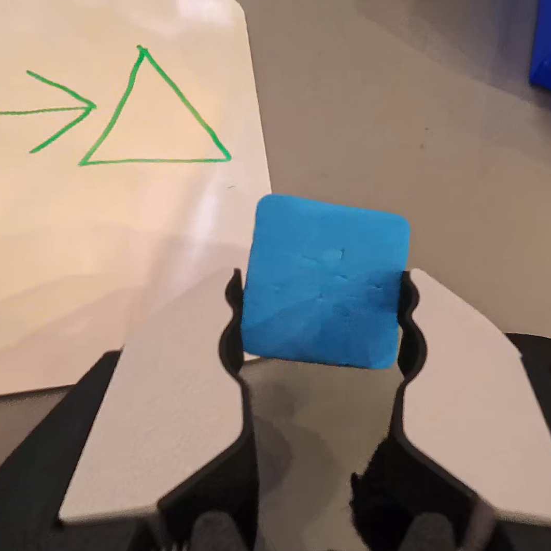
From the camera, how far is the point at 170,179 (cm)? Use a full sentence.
The camera's distance to the point at 170,179 comes out to 21.6cm.
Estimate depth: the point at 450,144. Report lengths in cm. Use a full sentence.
Along the camera's viewing axis, the point at 450,144 is 24.3cm out.
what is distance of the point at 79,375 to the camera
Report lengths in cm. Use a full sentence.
The depth of the point at 79,375 is 17.6cm.
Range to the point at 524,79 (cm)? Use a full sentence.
The point at 524,79 sits 27.1cm from the camera.
